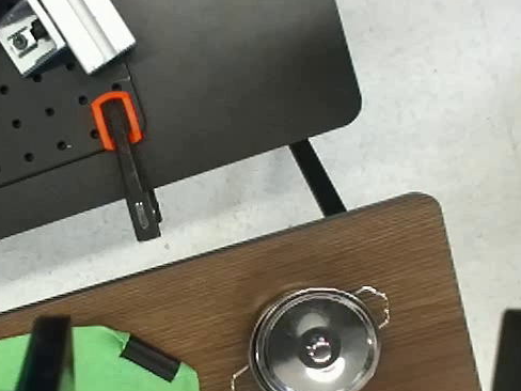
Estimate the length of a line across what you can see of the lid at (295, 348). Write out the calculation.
True size ≈ 10.1 cm
Edge pixels: (251, 348), (378, 348)
Size in pixels = 378 − 251 = 127 px
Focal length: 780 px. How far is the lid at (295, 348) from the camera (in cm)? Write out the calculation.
Distance from the camera = focal length × true size / size in pixels = 780 × 10.1 / 127 = 62.0 cm
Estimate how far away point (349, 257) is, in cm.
63.8
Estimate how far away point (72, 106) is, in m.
0.58
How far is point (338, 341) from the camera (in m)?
0.63
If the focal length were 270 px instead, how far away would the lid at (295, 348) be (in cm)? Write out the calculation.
Distance from the camera = focal length × true size / size in pixels = 270 × 10.1 / 127 = 21.5 cm
